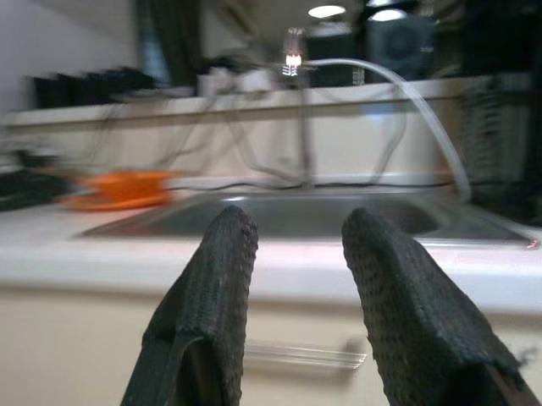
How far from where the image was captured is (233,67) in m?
0.87

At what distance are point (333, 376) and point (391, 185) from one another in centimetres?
56.0

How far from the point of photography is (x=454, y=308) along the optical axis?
2.44 inches

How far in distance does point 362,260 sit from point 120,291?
34.9 cm

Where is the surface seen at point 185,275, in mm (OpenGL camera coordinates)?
(-19, -15, -72)

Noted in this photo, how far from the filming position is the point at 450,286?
0.07m

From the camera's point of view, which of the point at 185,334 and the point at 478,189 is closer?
the point at 185,334

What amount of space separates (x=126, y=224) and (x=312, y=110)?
0.51 metres

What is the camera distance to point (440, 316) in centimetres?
6.0

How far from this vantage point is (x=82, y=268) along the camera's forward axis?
0.38 metres

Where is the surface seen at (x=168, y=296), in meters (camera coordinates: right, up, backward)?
(-0.021, -0.019, -0.070)

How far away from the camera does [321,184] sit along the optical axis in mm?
845

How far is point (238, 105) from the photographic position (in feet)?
2.75

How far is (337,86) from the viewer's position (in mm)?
850

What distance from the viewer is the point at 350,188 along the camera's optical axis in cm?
81.3

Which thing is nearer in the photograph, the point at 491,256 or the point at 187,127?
the point at 491,256

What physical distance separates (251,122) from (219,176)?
0.545ft

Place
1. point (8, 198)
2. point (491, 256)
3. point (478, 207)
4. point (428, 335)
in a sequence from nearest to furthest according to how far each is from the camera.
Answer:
point (428, 335)
point (491, 256)
point (478, 207)
point (8, 198)

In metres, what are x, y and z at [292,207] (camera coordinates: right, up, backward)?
(0.042, -0.007, -0.752)

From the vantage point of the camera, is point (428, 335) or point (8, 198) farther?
point (8, 198)

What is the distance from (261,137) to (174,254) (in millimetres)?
547

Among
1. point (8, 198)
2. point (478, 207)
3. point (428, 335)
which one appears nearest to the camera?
point (428, 335)

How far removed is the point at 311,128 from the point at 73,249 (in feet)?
1.95
